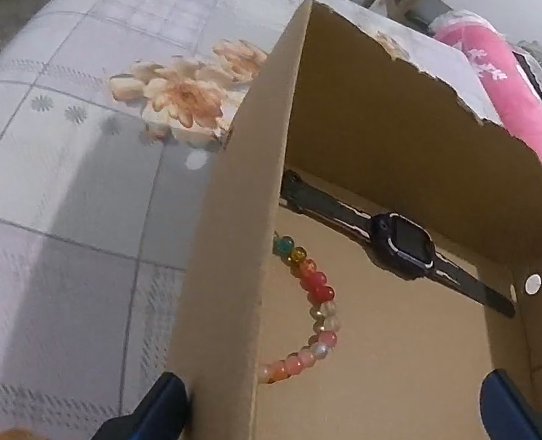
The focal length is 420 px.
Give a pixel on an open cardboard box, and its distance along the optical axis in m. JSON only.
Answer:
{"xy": [226, 278], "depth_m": 0.127}

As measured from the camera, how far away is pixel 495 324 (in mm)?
300

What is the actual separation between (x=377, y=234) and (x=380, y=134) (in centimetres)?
6.9

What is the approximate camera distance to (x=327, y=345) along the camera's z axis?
0.223 m

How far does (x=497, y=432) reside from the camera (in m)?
0.086

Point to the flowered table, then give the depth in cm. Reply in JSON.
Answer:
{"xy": [30, 278], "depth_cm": 17.3}

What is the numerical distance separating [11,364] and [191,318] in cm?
9.0

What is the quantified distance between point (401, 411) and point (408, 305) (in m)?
0.078

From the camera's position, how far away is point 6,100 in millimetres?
214

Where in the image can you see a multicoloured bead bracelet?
(326,294)

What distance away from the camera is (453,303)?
29.0cm

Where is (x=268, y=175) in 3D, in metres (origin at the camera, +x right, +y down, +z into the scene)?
(-0.001, -0.014, 0.126)

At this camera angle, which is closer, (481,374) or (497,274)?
(481,374)

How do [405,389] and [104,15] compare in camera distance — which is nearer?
[405,389]

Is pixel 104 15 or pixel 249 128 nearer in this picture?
pixel 249 128

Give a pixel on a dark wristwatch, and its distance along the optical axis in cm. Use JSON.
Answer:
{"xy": [401, 247], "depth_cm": 27.9}

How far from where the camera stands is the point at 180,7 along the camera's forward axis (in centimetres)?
35.3

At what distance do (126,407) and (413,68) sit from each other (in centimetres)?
23.4

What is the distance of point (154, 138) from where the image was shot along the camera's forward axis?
25.2cm

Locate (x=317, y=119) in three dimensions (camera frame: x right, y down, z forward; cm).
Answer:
(2.8, -6.4, 25.9)

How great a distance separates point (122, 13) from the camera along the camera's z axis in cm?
30.9
